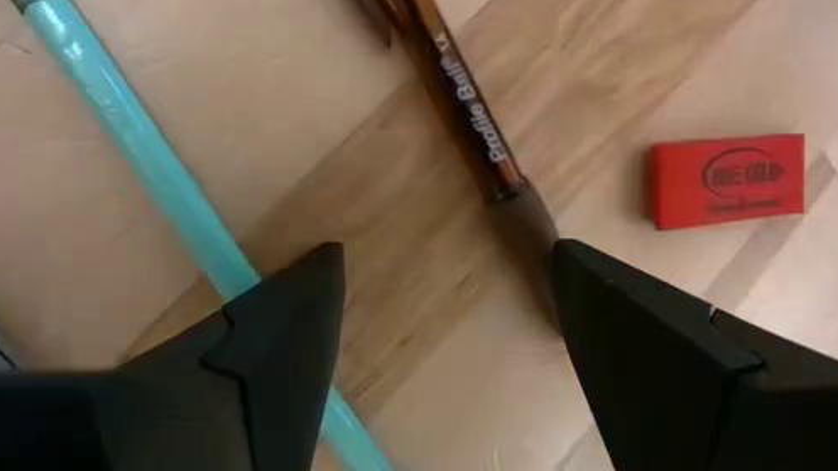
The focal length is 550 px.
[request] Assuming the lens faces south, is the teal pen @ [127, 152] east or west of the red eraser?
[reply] East
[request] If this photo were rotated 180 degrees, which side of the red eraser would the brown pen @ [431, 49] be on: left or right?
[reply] Right
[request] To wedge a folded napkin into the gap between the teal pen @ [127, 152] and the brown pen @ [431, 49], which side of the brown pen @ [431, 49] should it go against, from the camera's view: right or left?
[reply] Left
